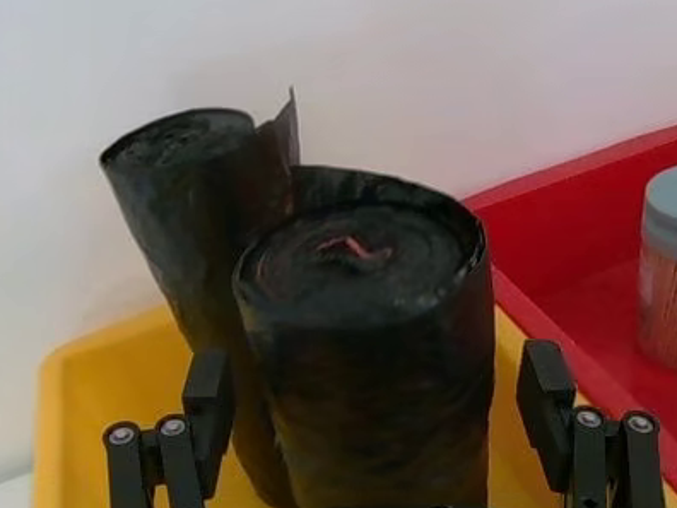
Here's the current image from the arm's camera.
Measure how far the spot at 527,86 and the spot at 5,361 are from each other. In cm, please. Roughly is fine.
About 28 cm, straight-line.

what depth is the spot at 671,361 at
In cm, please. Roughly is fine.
30 cm or so.

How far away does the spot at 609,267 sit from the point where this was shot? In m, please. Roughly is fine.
The spot at 609,267 sits about 0.36 m away.

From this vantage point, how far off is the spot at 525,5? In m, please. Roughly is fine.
That's 0.31 m.

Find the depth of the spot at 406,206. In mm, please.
It's 146 mm away.

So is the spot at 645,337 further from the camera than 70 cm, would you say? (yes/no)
no

